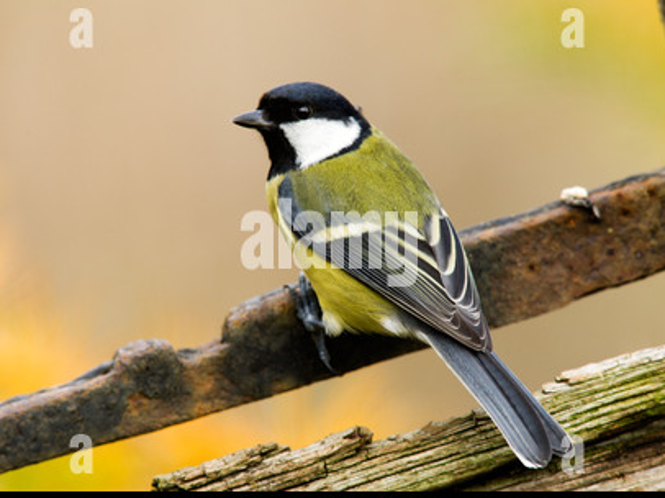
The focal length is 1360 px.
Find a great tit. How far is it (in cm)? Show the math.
Position in the image: (385, 253)
Edge pixels: (264, 95), (546, 462)
Size in pixels = √((546 - 264)² + (462 - 95)²) = 463 px
Actual size ≈ 12.2 cm
Depth = focal length × actual size / size in pixels = 1360 × 12.2 / 463 = 35.8 cm
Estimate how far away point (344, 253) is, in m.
0.357
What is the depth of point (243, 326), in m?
0.289
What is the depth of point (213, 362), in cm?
28.7
